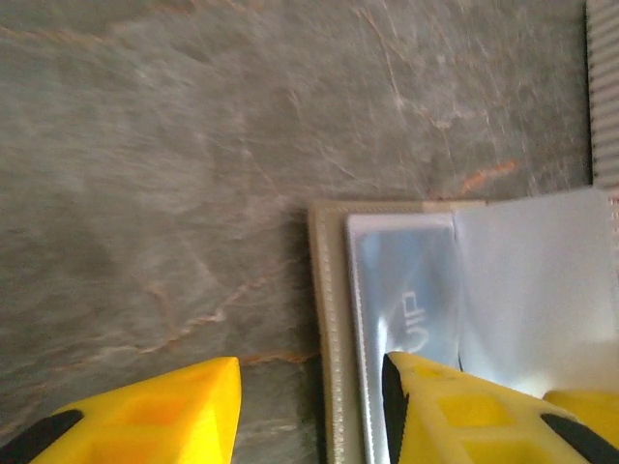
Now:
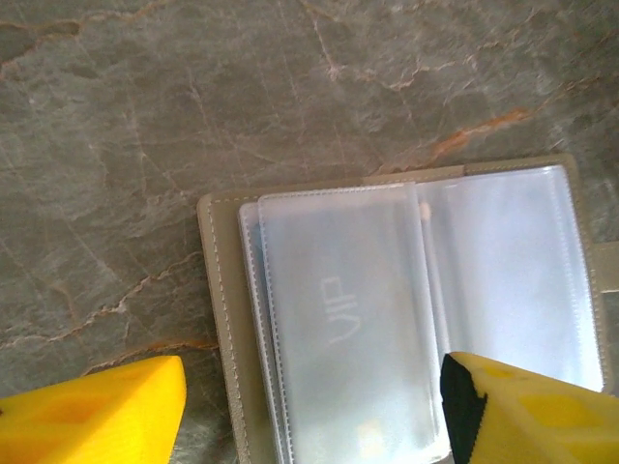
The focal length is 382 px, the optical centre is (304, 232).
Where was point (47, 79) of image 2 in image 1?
[160, 55]
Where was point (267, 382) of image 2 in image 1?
[363, 393]
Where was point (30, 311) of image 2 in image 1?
[123, 317]
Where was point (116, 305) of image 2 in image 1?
[214, 314]
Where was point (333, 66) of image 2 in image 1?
[399, 98]
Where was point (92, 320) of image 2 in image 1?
[190, 329]
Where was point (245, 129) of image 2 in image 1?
[334, 142]
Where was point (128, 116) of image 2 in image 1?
[235, 110]
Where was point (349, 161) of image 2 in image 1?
[409, 186]
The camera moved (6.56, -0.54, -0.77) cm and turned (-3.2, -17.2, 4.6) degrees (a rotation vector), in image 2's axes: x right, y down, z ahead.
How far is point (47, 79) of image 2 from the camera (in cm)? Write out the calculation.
Same point in image 1: (160, 55)
Lens distortion: small
With the camera's turn undone = (160, 55) rotated by (3.2, 17.2, -4.6) degrees = (265, 49)
Parallax in x = 265 - 47 = 218 px
Pixels from centre = 265 - 304 = -39 px
Depth = (focal length · move right - pixels from centre · move ahead) / parallax = (382 · 6.56 - (-39) · (-0.77)) / 218 = (2505.92 - 30.03) / 218 = 2475.89 / 218 = 11.4 cm
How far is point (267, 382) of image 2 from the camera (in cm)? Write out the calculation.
Same point in image 1: (363, 393)
Lens distortion: small
With the camera's turn undone = (363, 393) rotated by (3.2, 17.2, -4.6) degrees = (501, 373)
Parallax in x = 501 - 267 = 234 px
Pixels from centre = 501 - 304 = 197 px
Depth = (focal length · move right - pixels from centre · move ahead) / parallax = (382 · 6.56 - 197 · (-0.77)) / 234 = (2505.92 - (-151.69)) / 234 = 2657.61 / 234 = 11.4 cm
